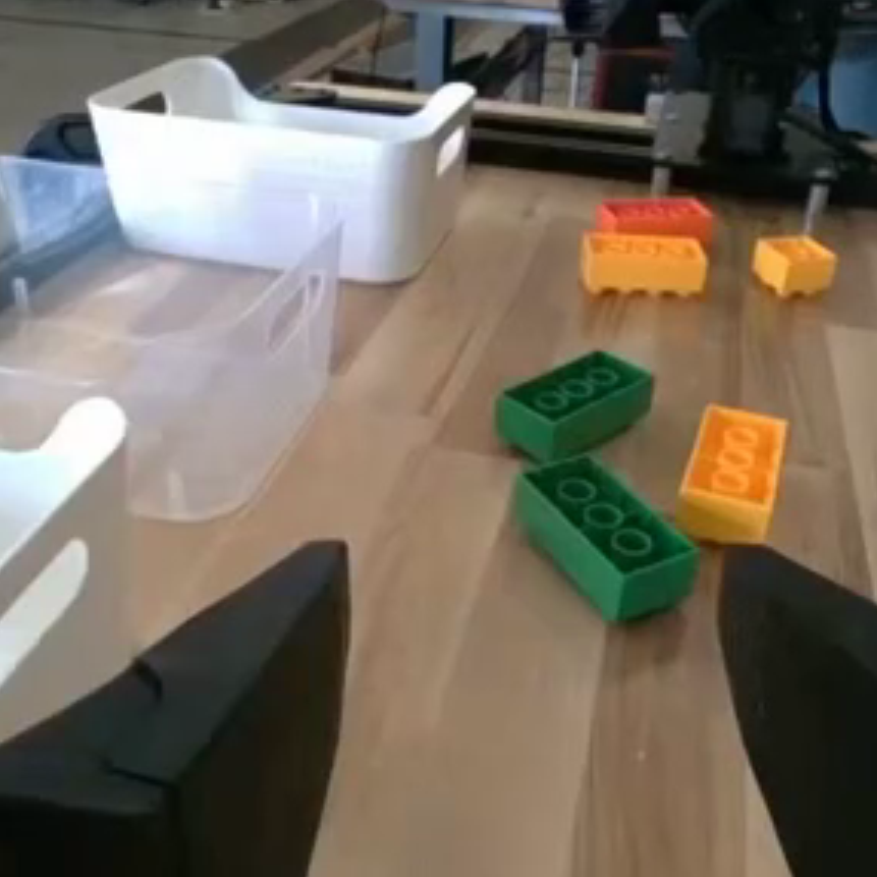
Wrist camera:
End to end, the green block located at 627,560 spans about 7 cm.
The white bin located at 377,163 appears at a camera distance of 50 cm.
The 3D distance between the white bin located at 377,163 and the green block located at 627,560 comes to 27 cm.
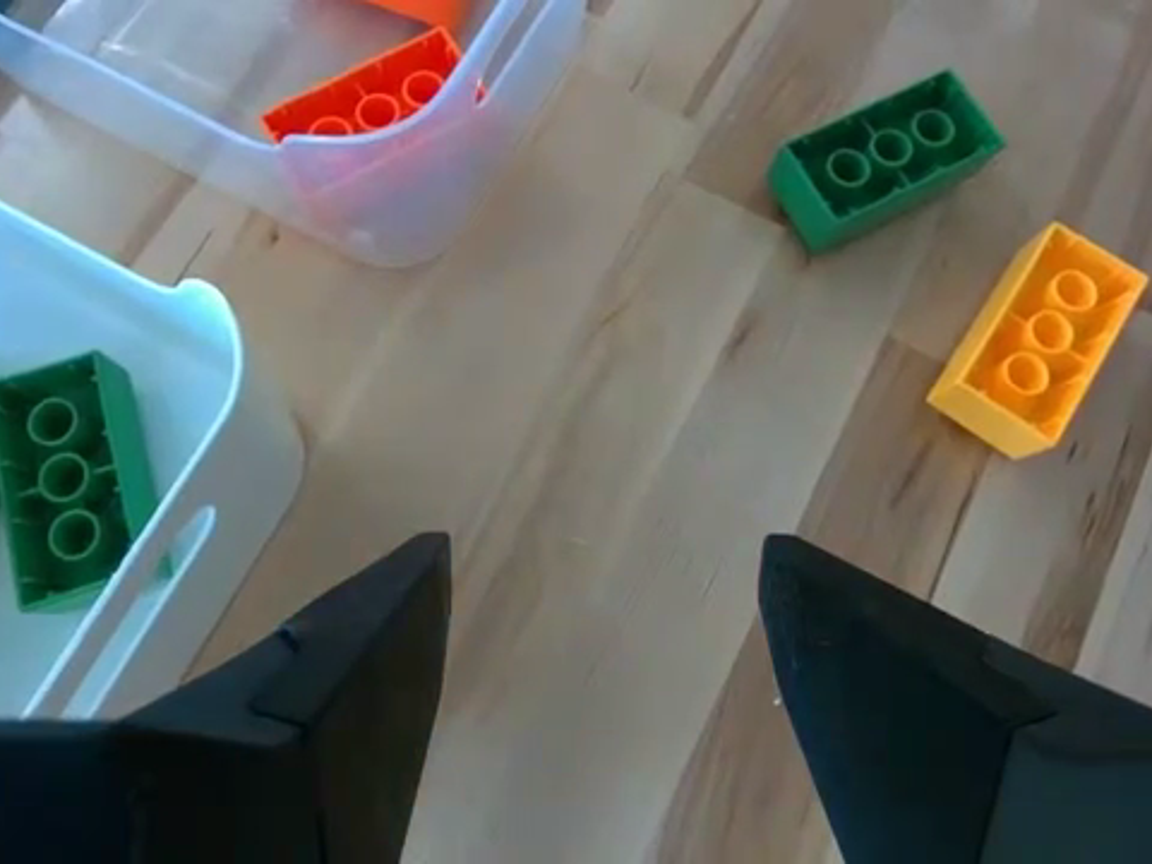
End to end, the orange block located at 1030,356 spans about 7 cm.
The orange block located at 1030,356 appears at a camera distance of 22 cm.
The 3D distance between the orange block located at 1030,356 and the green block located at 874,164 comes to 7 cm.
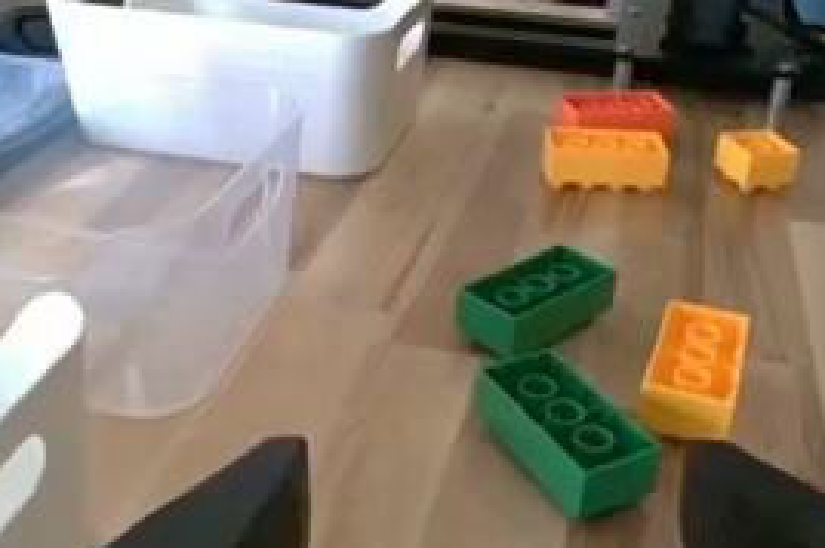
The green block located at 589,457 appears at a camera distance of 32 cm.
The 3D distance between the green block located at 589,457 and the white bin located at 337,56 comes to 27 cm.
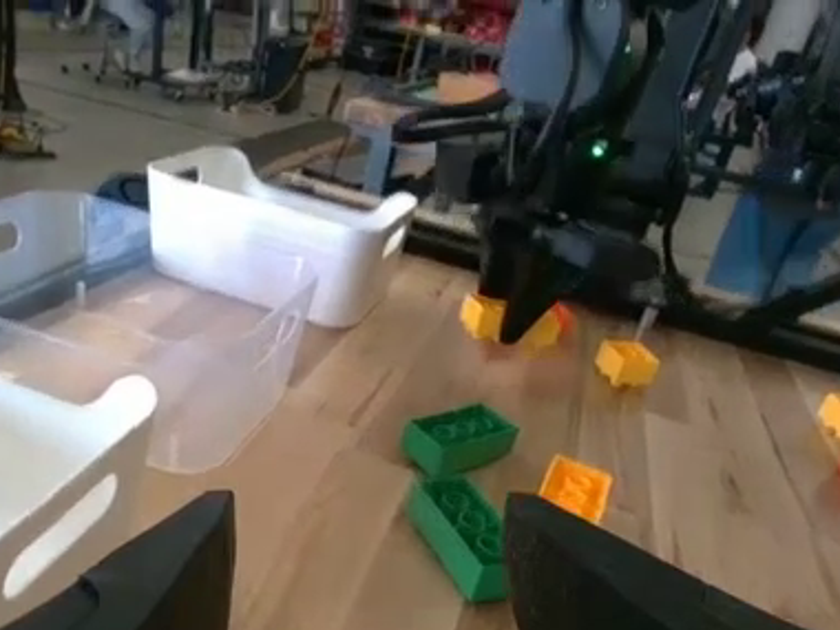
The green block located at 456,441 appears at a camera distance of 40 cm.
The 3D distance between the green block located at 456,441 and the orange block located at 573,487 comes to 7 cm.
